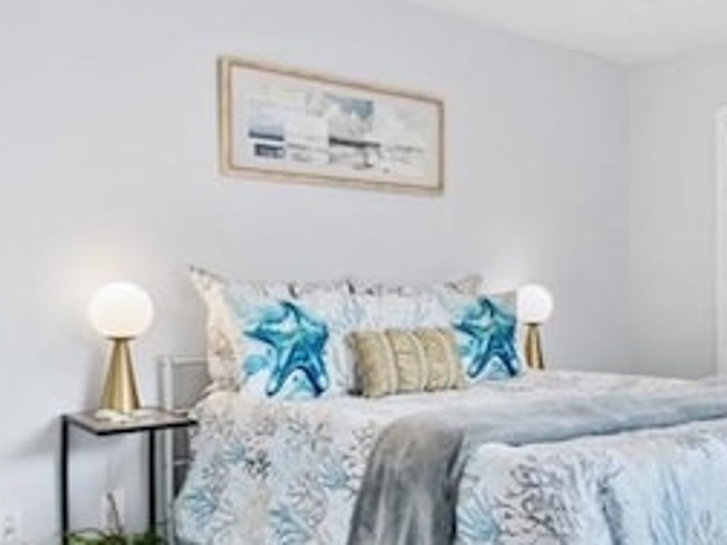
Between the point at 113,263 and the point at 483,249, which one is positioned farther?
the point at 483,249

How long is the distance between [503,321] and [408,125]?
1027 mm

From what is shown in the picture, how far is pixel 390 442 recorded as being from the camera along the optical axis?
7.42 ft

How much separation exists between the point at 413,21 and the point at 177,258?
1.53 m

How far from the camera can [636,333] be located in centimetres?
482

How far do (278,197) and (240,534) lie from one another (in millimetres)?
1392

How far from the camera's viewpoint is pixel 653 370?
4.73m

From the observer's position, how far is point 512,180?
439cm

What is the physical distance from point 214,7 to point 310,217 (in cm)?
88

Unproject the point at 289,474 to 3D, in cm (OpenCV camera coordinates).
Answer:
(-19, 58, 265)

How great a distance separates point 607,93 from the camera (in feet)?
15.7

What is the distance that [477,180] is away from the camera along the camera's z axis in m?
4.26

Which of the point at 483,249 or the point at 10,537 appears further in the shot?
the point at 483,249

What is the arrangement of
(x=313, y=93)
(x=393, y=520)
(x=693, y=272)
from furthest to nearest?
(x=693, y=272) → (x=313, y=93) → (x=393, y=520)

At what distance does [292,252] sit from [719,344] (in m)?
2.25

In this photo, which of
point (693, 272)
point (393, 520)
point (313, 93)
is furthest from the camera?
point (693, 272)

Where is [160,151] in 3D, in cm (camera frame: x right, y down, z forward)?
(-70, -44, 343)

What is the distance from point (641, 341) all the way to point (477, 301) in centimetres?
161

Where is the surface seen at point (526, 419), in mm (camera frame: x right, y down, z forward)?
(413, 369, 2176)

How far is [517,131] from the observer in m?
4.41

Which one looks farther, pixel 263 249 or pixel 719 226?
pixel 719 226

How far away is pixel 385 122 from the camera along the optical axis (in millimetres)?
3954

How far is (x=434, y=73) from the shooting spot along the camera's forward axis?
4.12 meters
